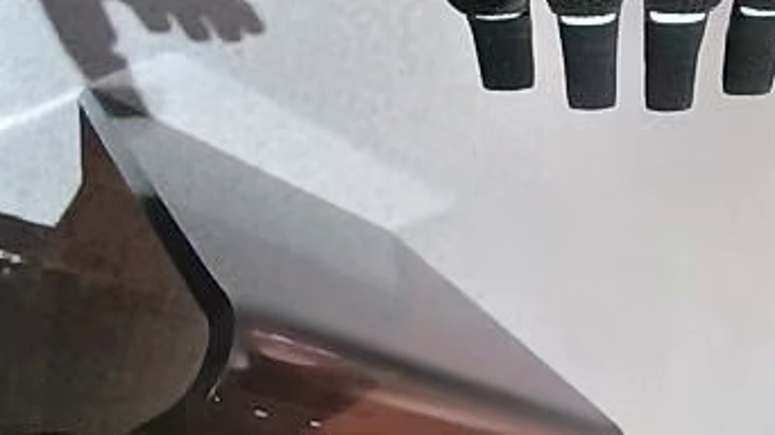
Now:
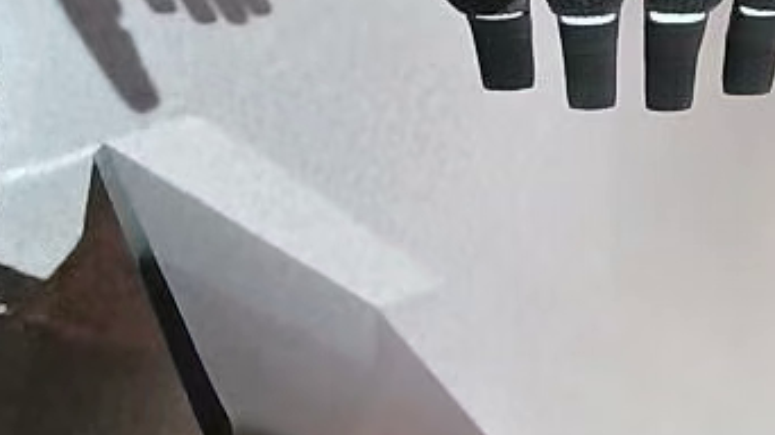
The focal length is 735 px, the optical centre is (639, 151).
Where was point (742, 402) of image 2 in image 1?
[768, 298]
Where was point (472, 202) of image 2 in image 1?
[471, 119]
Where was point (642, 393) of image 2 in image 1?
[667, 296]
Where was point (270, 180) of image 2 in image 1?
[262, 111]
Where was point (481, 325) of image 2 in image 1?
[497, 241]
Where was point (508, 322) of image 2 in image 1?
[524, 237]
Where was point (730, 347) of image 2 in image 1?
[750, 246]
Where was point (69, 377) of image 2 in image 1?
[94, 320]
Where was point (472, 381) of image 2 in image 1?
[496, 297]
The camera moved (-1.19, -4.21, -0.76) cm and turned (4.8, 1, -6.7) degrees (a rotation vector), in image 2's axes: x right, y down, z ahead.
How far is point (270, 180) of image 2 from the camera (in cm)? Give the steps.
Same point in image 1: (262, 111)
Lens distortion: small
Corrected for the turn = (262, 111) rotated by (-4.8, -1, 6.7) degrees = (251, 128)
Parallax in y = 128 − 180 = -52 px
Pixels from centre = 128 − 151 = -23 px
Depth = (focal length × move down − pixels from centre × move ahead) ÷ parallax = (735 × (-4.21) − (-23) × (-0.76)) ÷ (-52) = (-3094.35 − 17.48) ÷ (-52) = -3111.83 ÷ (-52) = 59.8 cm
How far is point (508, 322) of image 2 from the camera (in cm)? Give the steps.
Same point in image 1: (524, 237)
Lens distortion: small
Corrected for the turn = (524, 237) rotated by (-4.8, -1, 6.7) degrees = (496, 285)
Parallax in y = 285 − 322 = -37 px
Pixels from centre = 285 − 151 = 134 px
Depth = (focal length × move down − pixels from centre × move ahead) ÷ parallax = (735 × (-4.21) − 134 × (-0.76)) ÷ (-37) = (-3094.35 − (-101.84)) ÷ (-37) = -2992.51 ÷ (-37) = 80.9 cm
